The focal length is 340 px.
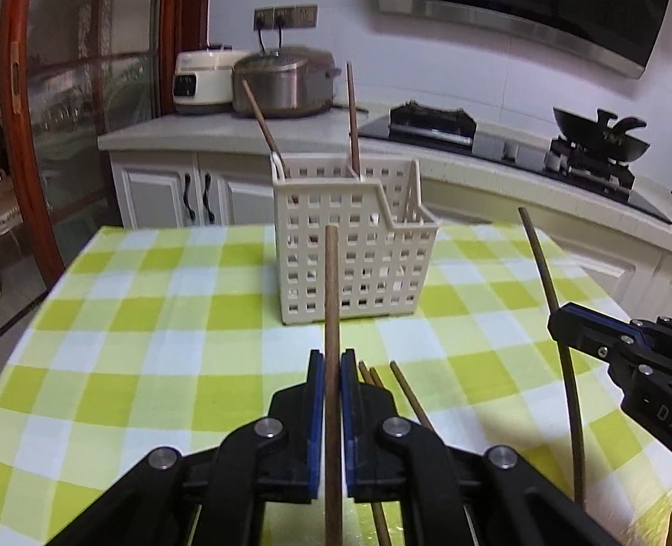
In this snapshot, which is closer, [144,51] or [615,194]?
[615,194]

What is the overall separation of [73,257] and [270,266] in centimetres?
101.5

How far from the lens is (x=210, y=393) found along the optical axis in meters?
0.257

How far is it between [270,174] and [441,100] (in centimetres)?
68.9

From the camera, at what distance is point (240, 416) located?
0.243 meters

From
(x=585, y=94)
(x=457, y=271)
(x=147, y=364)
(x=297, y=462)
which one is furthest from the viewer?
(x=585, y=94)

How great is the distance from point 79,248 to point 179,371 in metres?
1.083

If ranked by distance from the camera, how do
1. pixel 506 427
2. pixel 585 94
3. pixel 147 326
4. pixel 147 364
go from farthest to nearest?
pixel 585 94 → pixel 147 326 → pixel 147 364 → pixel 506 427

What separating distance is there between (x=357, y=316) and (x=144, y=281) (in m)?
0.261

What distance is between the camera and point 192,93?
920 mm

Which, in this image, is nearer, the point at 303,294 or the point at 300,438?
the point at 300,438

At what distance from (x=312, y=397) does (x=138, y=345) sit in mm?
278

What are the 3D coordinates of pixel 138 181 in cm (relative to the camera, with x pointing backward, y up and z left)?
(-86.6, 27.1, 58.2)

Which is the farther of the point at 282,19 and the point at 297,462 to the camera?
the point at 282,19

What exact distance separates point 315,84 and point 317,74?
0.030 meters

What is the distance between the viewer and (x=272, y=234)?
49.1 cm

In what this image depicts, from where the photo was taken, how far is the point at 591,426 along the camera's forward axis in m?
0.231

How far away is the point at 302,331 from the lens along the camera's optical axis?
32.9 centimetres

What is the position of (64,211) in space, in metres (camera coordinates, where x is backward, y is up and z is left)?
(-0.882, 0.212, 0.922)

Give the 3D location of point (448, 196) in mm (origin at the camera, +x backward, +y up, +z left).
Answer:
(-624, 147, -217)

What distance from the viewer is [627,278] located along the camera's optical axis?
1.824 ft

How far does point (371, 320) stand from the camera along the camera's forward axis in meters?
0.349

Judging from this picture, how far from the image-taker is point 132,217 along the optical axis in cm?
95.8
